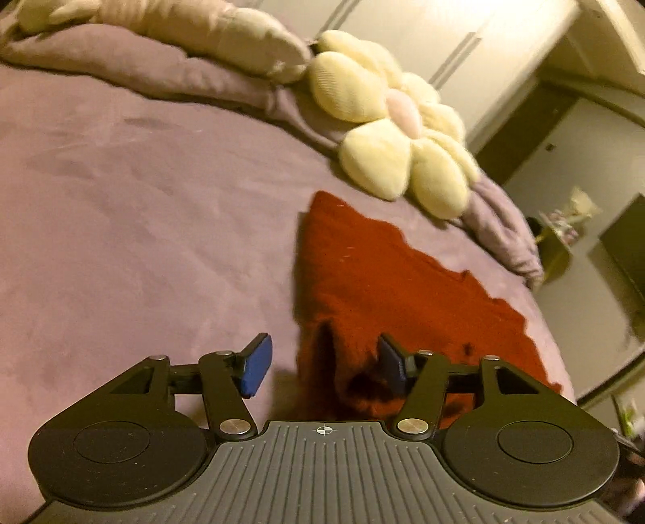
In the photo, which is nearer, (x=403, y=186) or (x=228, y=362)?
(x=228, y=362)

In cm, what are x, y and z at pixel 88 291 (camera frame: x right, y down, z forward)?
(-16.2, 1.8, 16.3)

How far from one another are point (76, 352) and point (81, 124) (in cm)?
29.0

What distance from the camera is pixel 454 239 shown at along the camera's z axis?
0.653m

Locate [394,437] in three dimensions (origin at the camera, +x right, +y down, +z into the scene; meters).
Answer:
(0.016, 0.039, 0.059)

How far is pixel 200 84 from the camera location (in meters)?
0.411

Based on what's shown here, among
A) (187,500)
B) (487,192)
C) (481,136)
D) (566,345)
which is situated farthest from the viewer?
(481,136)

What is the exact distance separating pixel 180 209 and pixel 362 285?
19.0 cm

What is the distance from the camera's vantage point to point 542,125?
2.458m

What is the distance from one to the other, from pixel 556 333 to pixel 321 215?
225.3 centimetres

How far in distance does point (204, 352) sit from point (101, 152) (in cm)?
24.8

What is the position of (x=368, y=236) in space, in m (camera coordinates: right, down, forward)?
(0.053, -0.035, 0.346)

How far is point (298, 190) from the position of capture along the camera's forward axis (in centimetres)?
41.3

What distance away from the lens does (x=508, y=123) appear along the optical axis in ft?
9.955

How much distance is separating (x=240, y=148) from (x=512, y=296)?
26.73 inches

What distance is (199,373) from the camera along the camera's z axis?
0.289 ft

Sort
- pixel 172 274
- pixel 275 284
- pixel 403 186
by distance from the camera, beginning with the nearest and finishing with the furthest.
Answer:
pixel 172 274 → pixel 275 284 → pixel 403 186

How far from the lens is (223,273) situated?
0.812ft

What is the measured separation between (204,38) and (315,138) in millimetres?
289

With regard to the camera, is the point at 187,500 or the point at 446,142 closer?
the point at 187,500

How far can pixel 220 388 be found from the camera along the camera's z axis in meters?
0.077

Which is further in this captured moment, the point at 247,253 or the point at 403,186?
the point at 403,186

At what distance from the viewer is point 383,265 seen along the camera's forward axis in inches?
12.83
